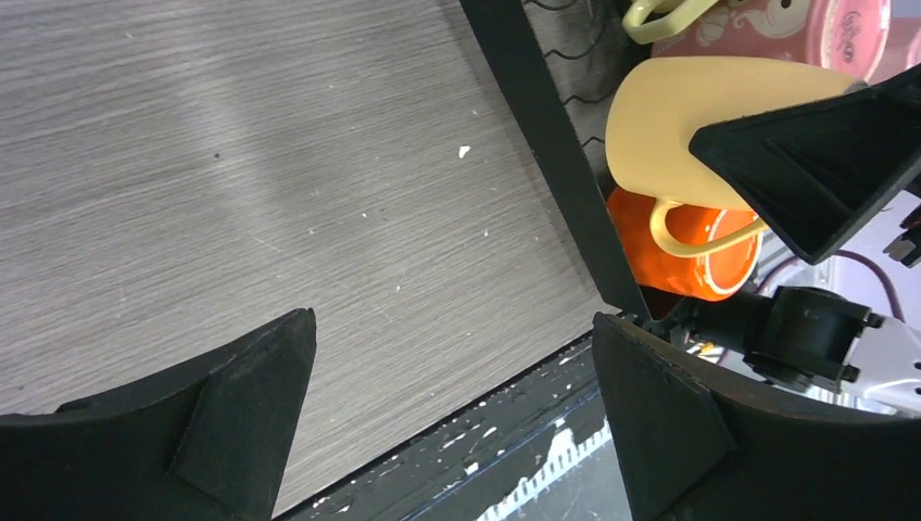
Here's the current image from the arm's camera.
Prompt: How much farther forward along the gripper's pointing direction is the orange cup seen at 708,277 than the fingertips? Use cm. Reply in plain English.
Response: Measured along the approach axis, the fingertips are short of the orange cup seen at 708,277 by 11.2 centimetres.

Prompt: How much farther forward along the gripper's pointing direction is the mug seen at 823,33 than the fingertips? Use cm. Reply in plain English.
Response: Measured along the approach axis, the fingertips are short of the mug seen at 823,33 by 19.0 centimetres.

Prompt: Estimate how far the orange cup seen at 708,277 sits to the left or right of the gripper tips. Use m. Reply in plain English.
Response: To be in line with the orange cup seen at 708,277, the fingertips should slide 0.169 metres right.

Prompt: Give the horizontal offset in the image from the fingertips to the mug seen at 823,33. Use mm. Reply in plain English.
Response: Seen from the wrist camera, the mug seen at 823,33 is offset from the fingertips by 211 millimetres right.

